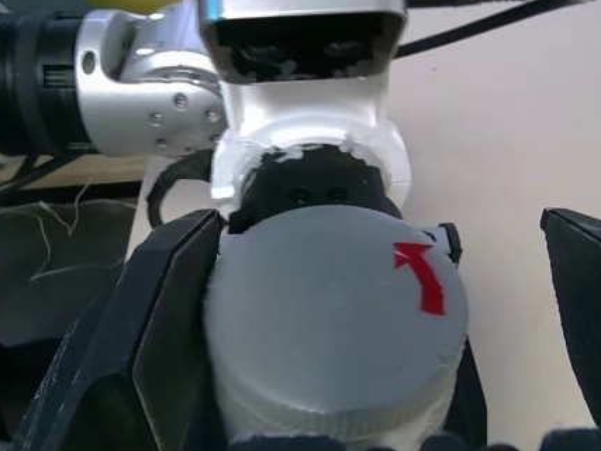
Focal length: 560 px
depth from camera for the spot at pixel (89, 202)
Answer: The depth is 49.0 inches.
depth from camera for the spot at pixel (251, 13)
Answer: The depth is 4.6 inches.
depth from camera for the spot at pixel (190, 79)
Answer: The depth is 8.1 inches.
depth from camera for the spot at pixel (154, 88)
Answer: The depth is 8.1 inches.
